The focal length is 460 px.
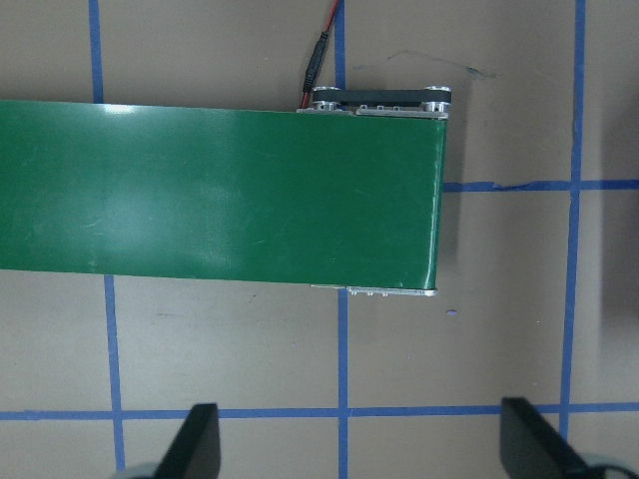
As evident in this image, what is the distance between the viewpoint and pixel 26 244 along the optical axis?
0.41 meters

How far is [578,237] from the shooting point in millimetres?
473

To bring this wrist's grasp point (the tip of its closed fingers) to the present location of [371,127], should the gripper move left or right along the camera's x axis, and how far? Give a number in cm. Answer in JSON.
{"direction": "right", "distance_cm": 2.9}

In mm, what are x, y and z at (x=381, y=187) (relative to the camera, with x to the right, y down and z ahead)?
(49, -43, 399)

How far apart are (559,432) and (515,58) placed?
39.7 centimetres

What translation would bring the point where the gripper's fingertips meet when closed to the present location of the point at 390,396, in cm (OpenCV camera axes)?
(5.9, 11.1, 33.4)

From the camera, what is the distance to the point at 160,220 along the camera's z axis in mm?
402

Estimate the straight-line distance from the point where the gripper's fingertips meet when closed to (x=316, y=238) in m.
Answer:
0.25

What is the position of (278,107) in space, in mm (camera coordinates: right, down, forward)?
(-47, -129, 458)

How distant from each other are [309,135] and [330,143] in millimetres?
20

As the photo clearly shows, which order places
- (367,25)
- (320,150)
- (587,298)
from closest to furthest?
(320,150) → (367,25) → (587,298)

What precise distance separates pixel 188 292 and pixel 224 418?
0.468 feet

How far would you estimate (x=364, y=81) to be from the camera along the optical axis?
456 mm

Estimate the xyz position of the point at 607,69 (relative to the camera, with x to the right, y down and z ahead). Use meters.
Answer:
(0.279, -0.166, 0.454)

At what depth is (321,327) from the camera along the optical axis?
485 mm

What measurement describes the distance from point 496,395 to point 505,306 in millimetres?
98

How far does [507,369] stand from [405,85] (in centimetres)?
31.5

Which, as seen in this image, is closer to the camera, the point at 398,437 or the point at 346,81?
the point at 346,81

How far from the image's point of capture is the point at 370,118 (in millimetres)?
391

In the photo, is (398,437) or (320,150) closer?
(320,150)

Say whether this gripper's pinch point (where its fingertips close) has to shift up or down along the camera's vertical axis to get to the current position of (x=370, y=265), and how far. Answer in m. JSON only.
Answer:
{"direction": "up", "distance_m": 0.034}

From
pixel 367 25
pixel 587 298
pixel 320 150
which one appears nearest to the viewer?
pixel 320 150

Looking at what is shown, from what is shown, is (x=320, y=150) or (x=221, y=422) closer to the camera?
(x=320, y=150)

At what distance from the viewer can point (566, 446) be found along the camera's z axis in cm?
11.4

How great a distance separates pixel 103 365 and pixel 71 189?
0.20 meters

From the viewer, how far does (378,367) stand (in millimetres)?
490

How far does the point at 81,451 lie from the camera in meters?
0.50
